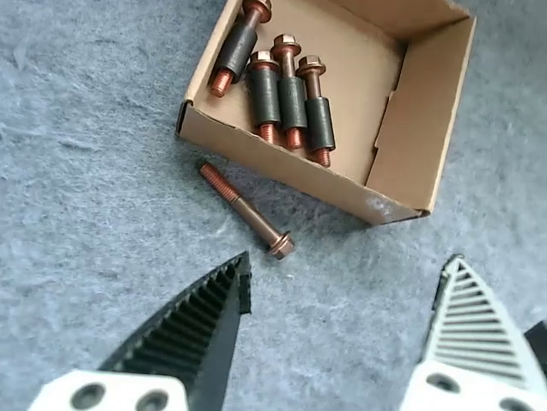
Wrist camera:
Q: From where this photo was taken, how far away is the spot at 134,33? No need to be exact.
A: 0.24 meters.
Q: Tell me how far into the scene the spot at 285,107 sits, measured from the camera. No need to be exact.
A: 0.25 meters.
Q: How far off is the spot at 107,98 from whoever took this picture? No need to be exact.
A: 0.23 meters.
